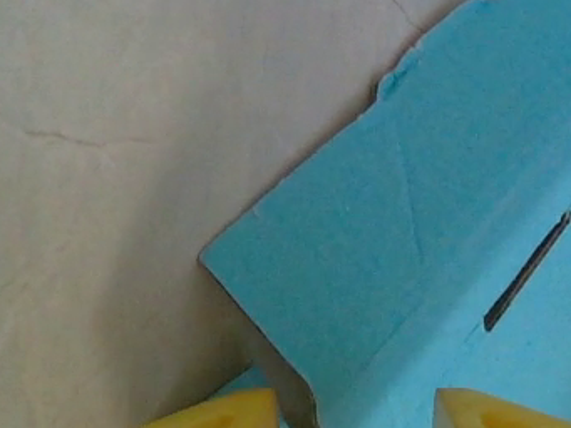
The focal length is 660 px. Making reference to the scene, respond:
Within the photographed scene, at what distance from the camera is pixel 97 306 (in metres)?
0.081

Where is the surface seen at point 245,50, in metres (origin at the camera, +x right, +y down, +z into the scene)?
(-0.005, -0.022, 0.086)

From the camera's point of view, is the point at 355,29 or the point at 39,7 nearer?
the point at 39,7

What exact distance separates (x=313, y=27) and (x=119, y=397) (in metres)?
0.057

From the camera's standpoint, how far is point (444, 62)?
11.9 centimetres

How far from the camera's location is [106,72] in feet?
0.234

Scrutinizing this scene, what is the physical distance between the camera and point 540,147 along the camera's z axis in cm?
13.1

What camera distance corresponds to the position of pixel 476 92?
0.401 ft

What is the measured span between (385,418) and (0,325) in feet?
0.204

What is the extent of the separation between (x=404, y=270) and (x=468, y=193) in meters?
0.021

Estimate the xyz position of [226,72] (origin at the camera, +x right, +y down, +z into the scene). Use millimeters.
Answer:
(-7, -18, 85)

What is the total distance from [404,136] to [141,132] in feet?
0.164

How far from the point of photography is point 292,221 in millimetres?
97

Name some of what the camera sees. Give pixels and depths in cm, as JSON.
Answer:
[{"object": "box", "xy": [494, 157], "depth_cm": 12.3}]

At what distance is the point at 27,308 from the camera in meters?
0.073

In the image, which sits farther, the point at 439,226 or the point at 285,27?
the point at 439,226

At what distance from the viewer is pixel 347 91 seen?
10.8cm

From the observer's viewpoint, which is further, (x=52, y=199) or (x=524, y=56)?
(x=524, y=56)
